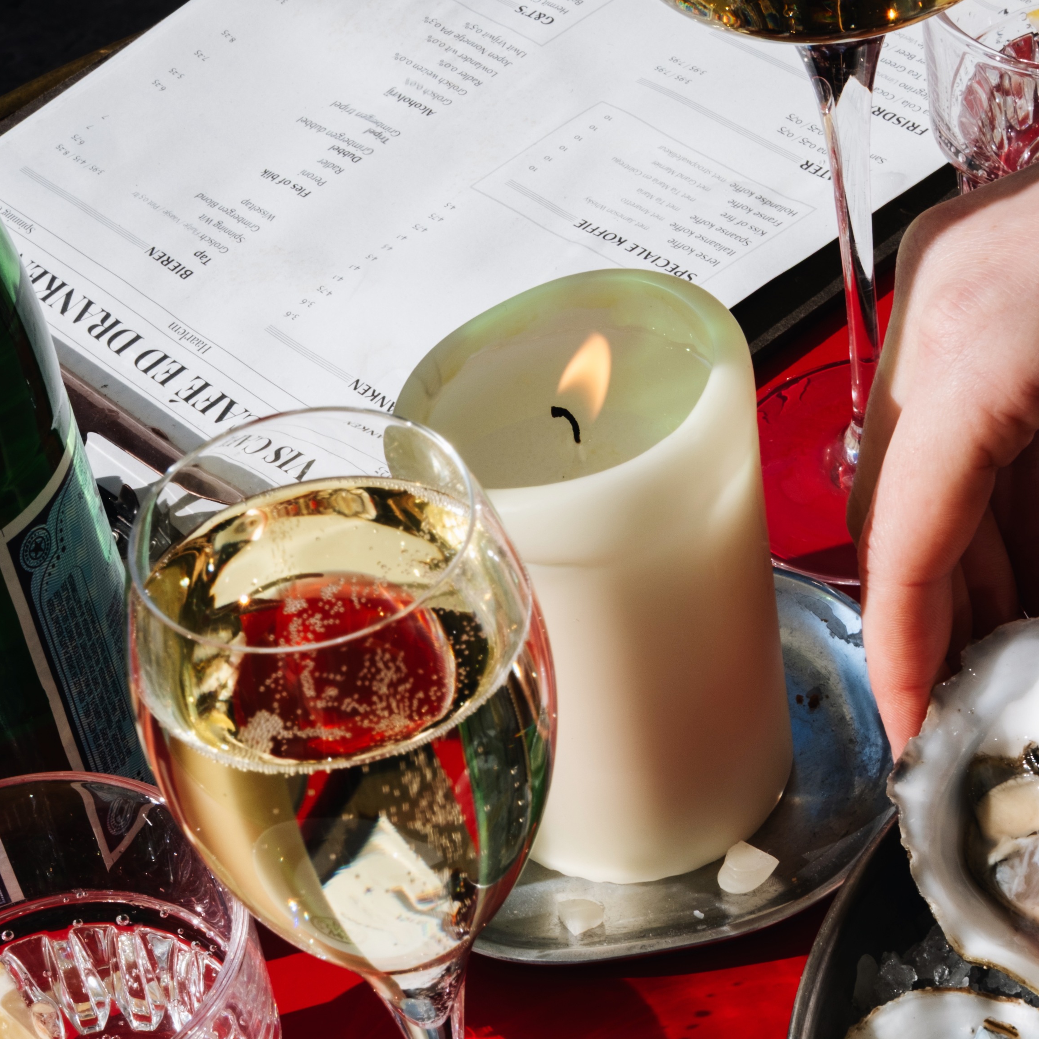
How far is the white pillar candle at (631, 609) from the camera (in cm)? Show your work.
Opposite edges: (541, 284), (720, 857)
True span ≈ 12.9 cm
Apparent span = √((720 − 541)² + (857 − 284)²) = 600 px
Focal length ≈ 2930 px
Depth = focal length × true span ÷ apparent span = 2930 × 12.9 ÷ 600 = 63.0 cm
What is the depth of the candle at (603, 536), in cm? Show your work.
Opposite edges: (538, 285), (717, 858)
True span ≈ 12.9 cm
Apparent span = √((717 − 538)² + (858 − 285)²) = 600 px
Depth = focal length × true span ÷ apparent span = 2930 × 12.9 ÷ 600 = 63.0 cm
